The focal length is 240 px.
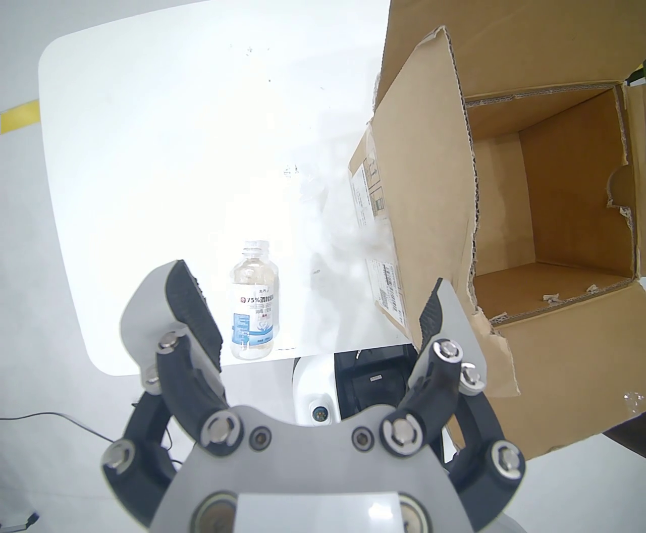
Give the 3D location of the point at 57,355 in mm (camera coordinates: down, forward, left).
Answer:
(392, 1012, 1177)

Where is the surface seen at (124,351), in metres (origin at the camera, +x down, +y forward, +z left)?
(0.144, 0.409, 0.336)

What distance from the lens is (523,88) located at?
21.9cm

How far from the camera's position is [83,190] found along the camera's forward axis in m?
0.369

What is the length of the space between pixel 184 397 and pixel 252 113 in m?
0.415

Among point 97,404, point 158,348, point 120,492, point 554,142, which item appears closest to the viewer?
point 120,492

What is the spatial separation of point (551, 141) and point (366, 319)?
0.390 m

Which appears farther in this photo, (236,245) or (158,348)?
(236,245)

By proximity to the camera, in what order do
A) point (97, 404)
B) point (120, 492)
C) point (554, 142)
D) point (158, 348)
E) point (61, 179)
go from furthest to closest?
1. point (97, 404)
2. point (61, 179)
3. point (554, 142)
4. point (158, 348)
5. point (120, 492)

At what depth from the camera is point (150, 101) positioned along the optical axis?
1.172 ft

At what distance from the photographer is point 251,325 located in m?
0.351

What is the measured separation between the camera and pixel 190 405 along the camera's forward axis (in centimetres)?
6.6

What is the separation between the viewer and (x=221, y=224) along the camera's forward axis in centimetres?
38.9

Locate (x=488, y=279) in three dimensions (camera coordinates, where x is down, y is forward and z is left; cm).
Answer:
(1.7, 37.4, -27.6)

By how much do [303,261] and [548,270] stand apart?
1.237 ft

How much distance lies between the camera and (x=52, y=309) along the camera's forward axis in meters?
0.992

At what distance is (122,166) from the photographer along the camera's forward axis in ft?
1.208

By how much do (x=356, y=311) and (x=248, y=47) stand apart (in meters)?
0.455

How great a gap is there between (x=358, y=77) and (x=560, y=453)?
2.084 m

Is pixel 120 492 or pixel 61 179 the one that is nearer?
pixel 120 492

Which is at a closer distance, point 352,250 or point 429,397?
point 429,397

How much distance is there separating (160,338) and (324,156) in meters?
0.366

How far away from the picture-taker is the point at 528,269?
37.0 cm
